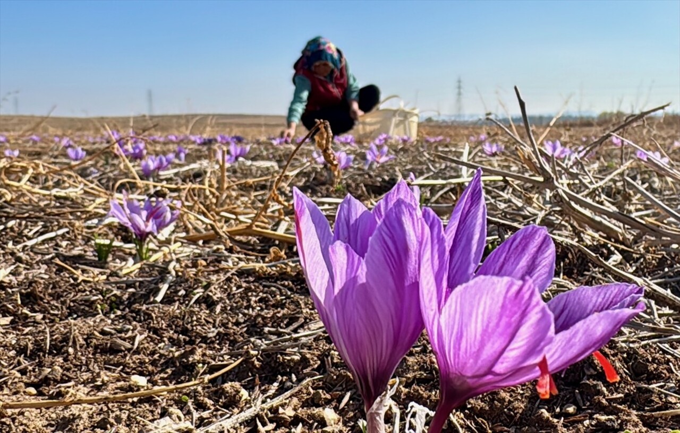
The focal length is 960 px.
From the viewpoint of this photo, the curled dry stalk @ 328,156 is 0.386 m away.
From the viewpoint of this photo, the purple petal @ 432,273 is 0.291 m away.
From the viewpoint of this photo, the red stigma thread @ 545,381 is 0.286 m away.
